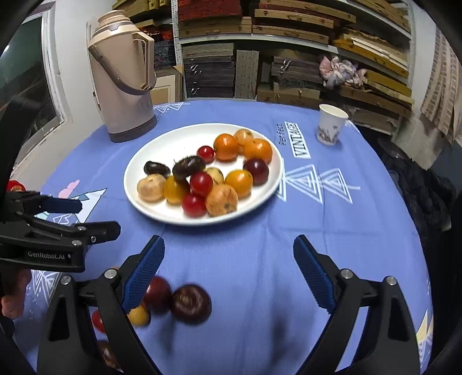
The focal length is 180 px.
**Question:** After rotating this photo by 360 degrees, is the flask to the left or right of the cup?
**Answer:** left

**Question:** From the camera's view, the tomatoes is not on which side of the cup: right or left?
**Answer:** right

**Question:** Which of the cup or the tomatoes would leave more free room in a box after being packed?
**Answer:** the tomatoes

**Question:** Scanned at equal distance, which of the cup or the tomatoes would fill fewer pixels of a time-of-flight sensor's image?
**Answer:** the tomatoes

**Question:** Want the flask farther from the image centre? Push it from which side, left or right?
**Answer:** right

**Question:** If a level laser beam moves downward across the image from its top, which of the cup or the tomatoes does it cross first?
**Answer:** the cup

